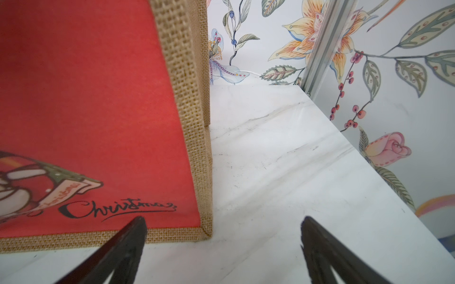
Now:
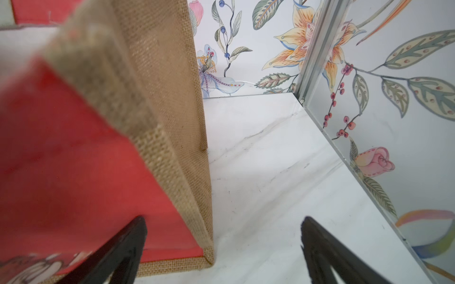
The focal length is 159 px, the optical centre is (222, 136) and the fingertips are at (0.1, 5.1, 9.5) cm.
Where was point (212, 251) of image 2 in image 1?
[211, 222]
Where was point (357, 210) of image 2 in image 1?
[373, 193]
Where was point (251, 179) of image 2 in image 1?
[256, 156]
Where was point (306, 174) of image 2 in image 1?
[315, 156]
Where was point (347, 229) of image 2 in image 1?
[363, 211]
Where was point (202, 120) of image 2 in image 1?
[207, 98]
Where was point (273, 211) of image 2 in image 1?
[280, 188]
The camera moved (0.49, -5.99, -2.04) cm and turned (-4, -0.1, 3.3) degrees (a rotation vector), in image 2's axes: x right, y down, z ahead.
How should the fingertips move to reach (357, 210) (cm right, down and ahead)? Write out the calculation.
Same point in image 1: (373, 193)
Lens distortion: small
Without the rotation = (373, 193) rotated by (4, 0.1, -3.3) degrees = (373, 172)
Parallax in y = 172 - 210 = -38 px
Pixels from centre = 172 - 136 = 36 px
Depth = (focal length * move down - pixels from centre * move ahead) / parallax = (159 * (-5.99) - 36 * (-2.04)) / (-38) = (-952.41 - (-73.44)) / (-38) = -878.97 / (-38) = 23.1 cm
Right of the camera ~ 19.7 cm
Down from the camera ~ 10.1 cm
Offset = (right, down, depth) - fingertips = (19.7, 10.1, 23.1) - (0.1, 5.1, 9.5) = (19.6, 5.0, 13.6) cm
Would the fingertips close on that exact spot? no
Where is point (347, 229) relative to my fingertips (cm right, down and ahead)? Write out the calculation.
Same point in image 1: (363, 211)
Lens distortion: small
Without the rotation = (363, 211) rotated by (4, 0.1, -3.3) degrees = (363, 190)
Parallax in y = 190 - 229 = -39 px
Pixels from centre = 190 - 136 = 54 px
Depth = (focal length * move down - pixels from centre * move ahead) / parallax = (159 * (-5.99) - 54 * (-2.04)) / (-39) = (-952.41 - (-110.16)) / (-39) = -842.25 / (-39) = 21.6 cm
Right of the camera ~ 17.0 cm
Down from the camera ~ 11.8 cm
Offset = (right, down, depth) - fingertips = (17.0, 11.8, 21.6) - (0.1, 5.1, 9.5) = (16.9, 6.7, 12.1) cm
Would the fingertips close on that exact spot? no
